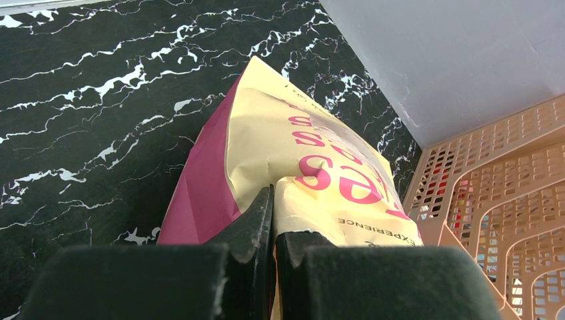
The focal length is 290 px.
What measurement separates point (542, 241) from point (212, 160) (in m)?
0.69

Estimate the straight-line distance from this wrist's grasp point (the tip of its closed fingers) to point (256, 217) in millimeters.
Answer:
43

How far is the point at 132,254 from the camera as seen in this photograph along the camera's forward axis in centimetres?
3.4

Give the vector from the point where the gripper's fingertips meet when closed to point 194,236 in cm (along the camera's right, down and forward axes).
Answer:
(-5.1, 2.9, 3.6)

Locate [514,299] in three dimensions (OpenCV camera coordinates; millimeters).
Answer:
(423, 244, 506)

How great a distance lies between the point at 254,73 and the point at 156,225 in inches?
6.82

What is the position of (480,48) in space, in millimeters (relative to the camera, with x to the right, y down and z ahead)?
(362, -204, 508)

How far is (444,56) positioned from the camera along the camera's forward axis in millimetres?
546

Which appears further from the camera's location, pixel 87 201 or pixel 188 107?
pixel 188 107

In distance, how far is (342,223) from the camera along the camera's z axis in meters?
0.13

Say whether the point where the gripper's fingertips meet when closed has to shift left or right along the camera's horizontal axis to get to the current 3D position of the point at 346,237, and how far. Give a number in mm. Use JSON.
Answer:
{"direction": "right", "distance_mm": 31}

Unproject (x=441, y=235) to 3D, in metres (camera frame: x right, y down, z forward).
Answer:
(0.231, 0.102, 0.401)

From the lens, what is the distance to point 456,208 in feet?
1.77

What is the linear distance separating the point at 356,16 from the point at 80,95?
1.756ft

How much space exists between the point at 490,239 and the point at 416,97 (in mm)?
310

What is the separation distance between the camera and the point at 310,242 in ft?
0.28

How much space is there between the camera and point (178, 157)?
0.32 metres

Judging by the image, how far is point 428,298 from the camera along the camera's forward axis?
31mm

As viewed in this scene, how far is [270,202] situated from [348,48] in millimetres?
562

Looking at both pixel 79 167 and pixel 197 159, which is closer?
pixel 197 159

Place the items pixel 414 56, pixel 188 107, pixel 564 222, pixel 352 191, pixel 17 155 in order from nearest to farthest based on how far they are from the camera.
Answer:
pixel 352 191 < pixel 17 155 < pixel 188 107 < pixel 564 222 < pixel 414 56

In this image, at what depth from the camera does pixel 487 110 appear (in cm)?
54.9

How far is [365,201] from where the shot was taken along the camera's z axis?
136 mm

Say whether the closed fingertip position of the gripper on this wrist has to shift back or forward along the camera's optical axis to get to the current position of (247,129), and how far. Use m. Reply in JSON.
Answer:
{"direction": "forward", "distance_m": 0.030}

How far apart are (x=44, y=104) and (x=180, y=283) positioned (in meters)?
0.32

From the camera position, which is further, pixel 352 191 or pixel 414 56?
pixel 414 56

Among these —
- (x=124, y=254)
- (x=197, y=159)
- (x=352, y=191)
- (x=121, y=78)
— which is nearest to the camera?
(x=124, y=254)
